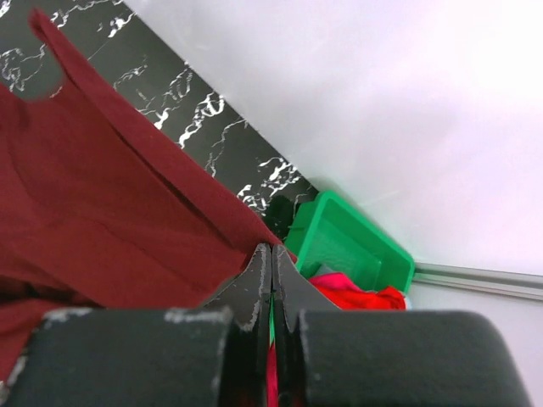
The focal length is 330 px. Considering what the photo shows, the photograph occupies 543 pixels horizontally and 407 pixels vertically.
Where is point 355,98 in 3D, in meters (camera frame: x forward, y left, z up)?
(0.330, -0.081, 0.108)

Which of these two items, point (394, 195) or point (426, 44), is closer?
point (426, 44)

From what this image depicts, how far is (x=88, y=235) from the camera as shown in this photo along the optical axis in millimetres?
297

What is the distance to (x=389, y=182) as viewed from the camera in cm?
42.4

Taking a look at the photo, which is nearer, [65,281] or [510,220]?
[65,281]

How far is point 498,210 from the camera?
0.368m

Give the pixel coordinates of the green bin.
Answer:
(353, 246)

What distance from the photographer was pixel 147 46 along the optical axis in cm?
38.2

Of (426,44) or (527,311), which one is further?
(527,311)

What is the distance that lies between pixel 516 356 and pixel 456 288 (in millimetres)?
122

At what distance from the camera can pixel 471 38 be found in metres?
0.229

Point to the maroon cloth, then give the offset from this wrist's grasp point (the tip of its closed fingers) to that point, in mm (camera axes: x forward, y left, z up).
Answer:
[102, 213], offset (151, 155, 14)

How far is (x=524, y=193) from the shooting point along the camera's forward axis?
32.9cm

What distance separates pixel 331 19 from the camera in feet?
0.879

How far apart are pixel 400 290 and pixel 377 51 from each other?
1.349 ft

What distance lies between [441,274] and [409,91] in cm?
36.4

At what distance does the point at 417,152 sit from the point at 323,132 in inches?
4.28

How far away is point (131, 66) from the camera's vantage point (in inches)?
14.62

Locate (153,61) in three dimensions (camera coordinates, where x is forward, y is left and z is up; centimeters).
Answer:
(38.6, 14.2, 17.0)
